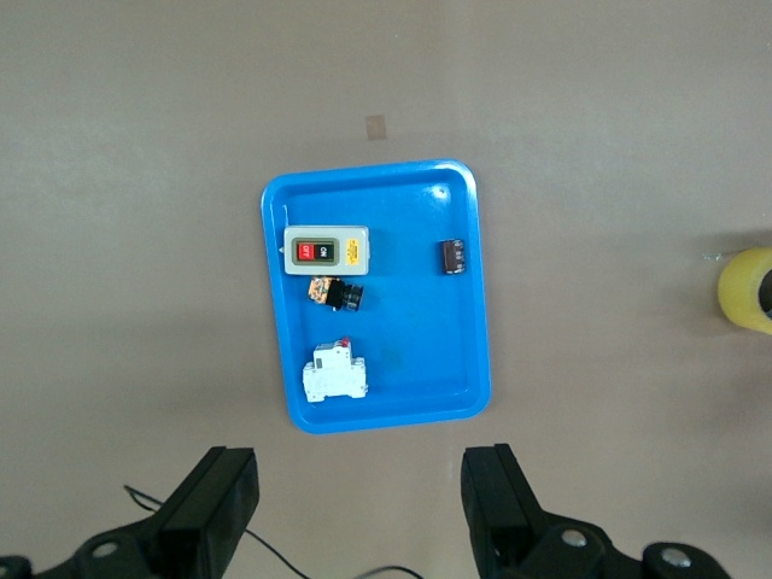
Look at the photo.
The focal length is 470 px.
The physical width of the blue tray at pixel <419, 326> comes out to 10 in.
